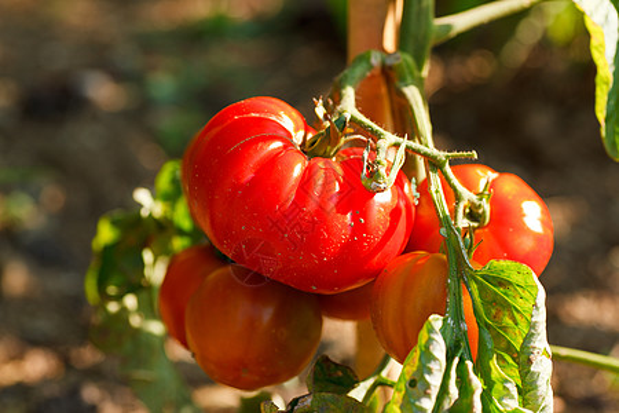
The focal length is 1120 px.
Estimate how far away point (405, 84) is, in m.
0.505
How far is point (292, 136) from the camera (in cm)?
46.6
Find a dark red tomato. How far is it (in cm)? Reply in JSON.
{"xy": [290, 200], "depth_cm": 44.0}
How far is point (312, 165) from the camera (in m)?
0.447
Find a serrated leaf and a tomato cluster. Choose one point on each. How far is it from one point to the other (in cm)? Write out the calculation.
Serrated leaf: at (502, 313), depth: about 43.5 cm
Tomato cluster: at (319, 247), depth: about 44.4 cm
Offset across the image: about 7.5 cm
Depth offset = 44.4 - 43.5 = 0.9 cm
Distance = sqrt(offset across the image^2 + depth offset^2) = sqrt(7.5^2 + 0.9^2) = 7.6 cm
